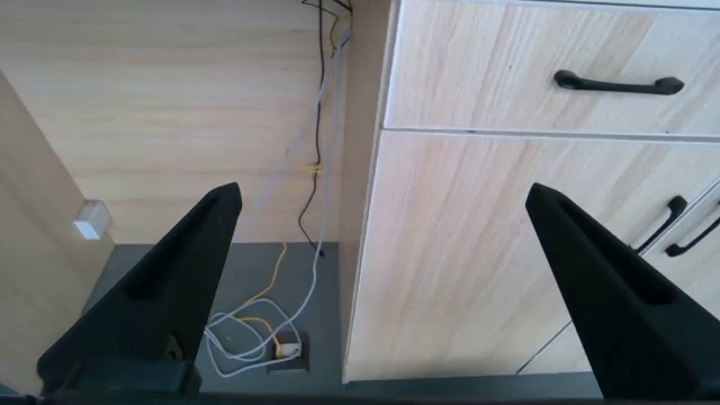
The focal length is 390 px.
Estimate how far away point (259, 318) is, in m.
1.125
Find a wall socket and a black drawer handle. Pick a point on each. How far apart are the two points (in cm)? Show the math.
Wall socket: pixel (90, 219), depth ~ 107.1 cm
Black drawer handle: pixel (619, 83), depth ~ 34.5 cm
Offset across the image ~ 97.3 cm
Depth offset = 107.1 - 34.5 = 72.6 cm
Total distance = sqrt(offset across the image**2 + depth offset**2) = sqrt(97.3**2 + 72.6**2) = 121.4 cm
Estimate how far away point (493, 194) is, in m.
0.445
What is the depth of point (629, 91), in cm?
33.6
